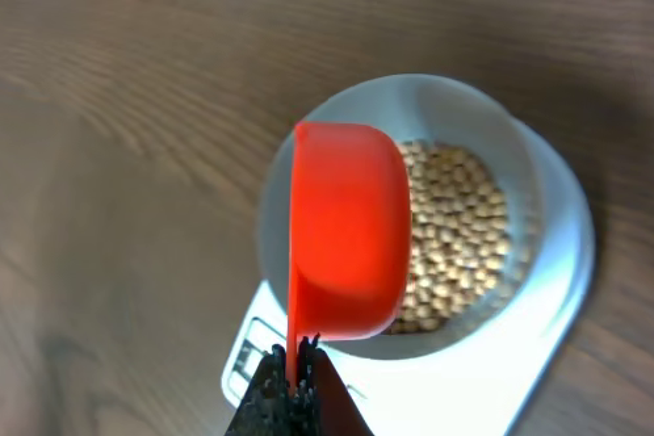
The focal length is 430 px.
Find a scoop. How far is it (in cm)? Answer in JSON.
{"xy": [348, 209], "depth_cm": 9.8}
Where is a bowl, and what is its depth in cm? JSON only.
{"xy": [422, 107], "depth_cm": 18.6}
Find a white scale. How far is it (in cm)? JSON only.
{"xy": [439, 399], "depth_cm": 20.5}
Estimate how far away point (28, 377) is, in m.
0.441
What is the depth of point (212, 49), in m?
0.376
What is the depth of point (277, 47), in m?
0.333
